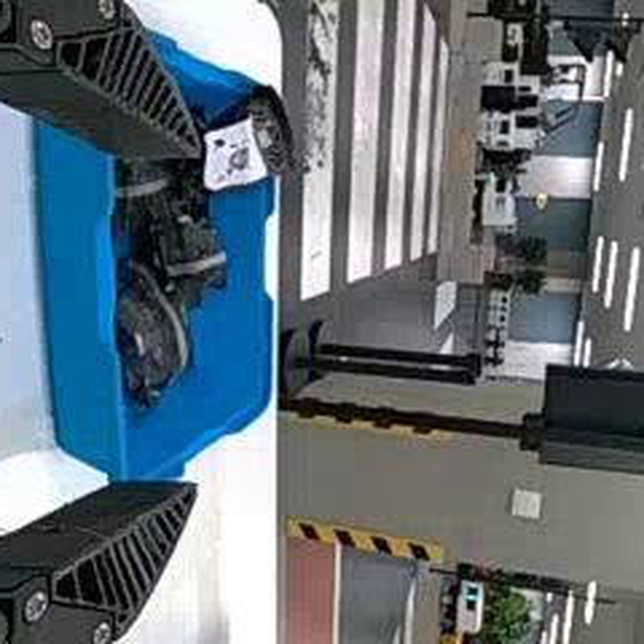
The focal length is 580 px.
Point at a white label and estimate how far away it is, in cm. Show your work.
Location: (234, 165)
Edge pixels: (219, 129), (239, 184)
Apparent size = √((239 − 219)² + (184 − 129)²) = 59 px
Actual size ≈ 4.8 cm
Depth = focal length × actual size ÷ apparent size = 580 × 4.8 ÷ 59 = 47.2 cm
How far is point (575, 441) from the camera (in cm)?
178.1
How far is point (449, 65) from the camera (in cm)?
643.4
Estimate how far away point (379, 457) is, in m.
2.740
